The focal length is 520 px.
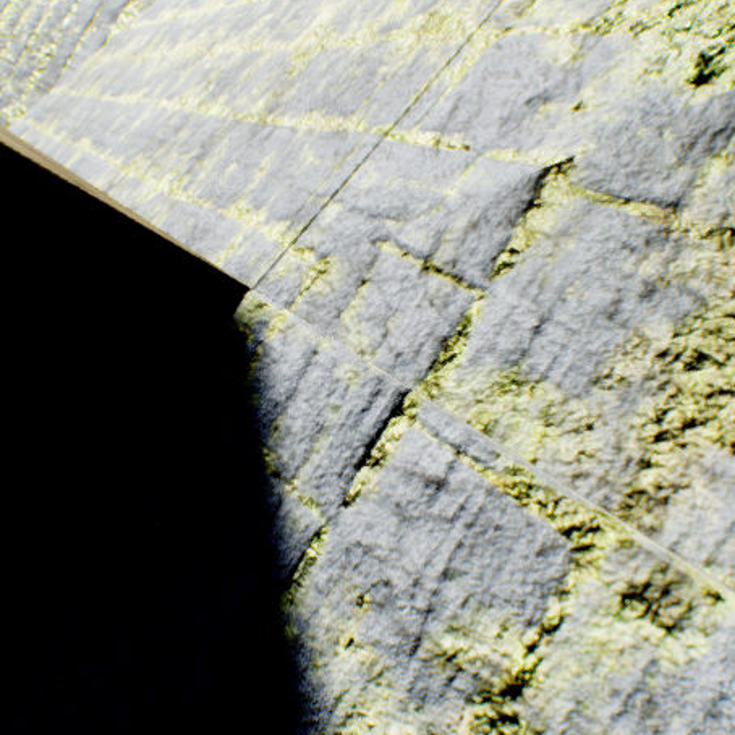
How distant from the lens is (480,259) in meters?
1.00

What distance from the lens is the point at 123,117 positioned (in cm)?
268

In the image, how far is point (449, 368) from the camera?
0.97 m

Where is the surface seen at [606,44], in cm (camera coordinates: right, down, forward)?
(49, -67, 107)

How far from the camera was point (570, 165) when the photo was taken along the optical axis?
3.16 ft

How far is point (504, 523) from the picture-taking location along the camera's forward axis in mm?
864

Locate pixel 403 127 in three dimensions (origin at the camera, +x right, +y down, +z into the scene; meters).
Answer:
(0.09, -0.61, 1.29)

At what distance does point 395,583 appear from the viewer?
36.2 inches

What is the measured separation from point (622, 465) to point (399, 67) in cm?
123

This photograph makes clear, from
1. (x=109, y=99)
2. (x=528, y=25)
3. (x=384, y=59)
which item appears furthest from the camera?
(x=109, y=99)

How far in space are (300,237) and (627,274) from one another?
2.41 ft

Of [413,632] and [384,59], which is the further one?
[384,59]

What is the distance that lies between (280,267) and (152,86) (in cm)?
219

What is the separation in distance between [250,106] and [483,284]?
137 cm

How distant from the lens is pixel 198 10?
312 centimetres

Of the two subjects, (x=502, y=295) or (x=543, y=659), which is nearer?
(x=543, y=659)

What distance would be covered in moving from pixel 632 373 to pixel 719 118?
45cm

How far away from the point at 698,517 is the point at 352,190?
0.96m

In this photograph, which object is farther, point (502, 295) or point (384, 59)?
point (384, 59)

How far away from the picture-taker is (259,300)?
123cm

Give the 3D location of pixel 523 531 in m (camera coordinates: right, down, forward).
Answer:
(0.24, 0.26, 0.85)

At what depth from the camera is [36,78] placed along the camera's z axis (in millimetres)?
4563

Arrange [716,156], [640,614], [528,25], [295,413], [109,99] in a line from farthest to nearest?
[109,99]
[528,25]
[295,413]
[716,156]
[640,614]
